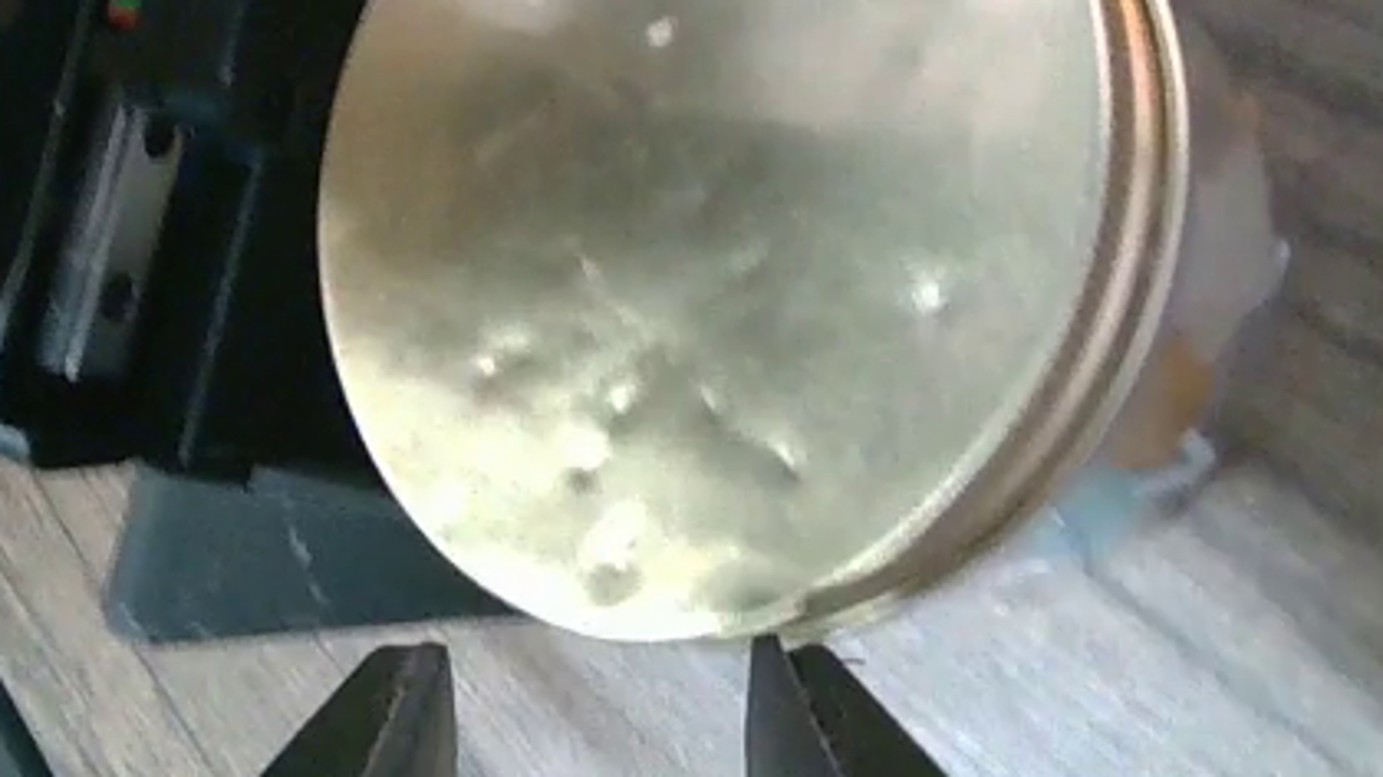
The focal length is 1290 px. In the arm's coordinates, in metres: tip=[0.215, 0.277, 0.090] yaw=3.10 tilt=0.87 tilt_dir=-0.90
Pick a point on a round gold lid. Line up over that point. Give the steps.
Round gold lid: at (719, 143)
Where the gripper would land: (992, 632)
Error right in the picture ≈ 0.004 m
Error up in the picture ≈ 0.045 m
Picture right, in the arm's axes = (cos(yaw), sin(yaw)) = (cos(3.10), sin(3.10)) = (-0.999, 0.042)
Picture up, in the arm's axes = (-sin(yaw), cos(yaw)) = (-0.042, -0.999)
Move = error right × picture right + error up × picture up = 0.004 × (-0.999, 0.042) + 0.045 × (-0.042, -0.999) = (-0.006, -0.045) m
New position = tip + move = (0.215, 0.277) + (-0.006, -0.045) = (0.209, 0.232) m
Distance to move = √((-0.006)² + (-0.045)²) = 0.045 m
Lined up to begin with (within 0.02 m)? 0.045 ≥ 0.02, so no
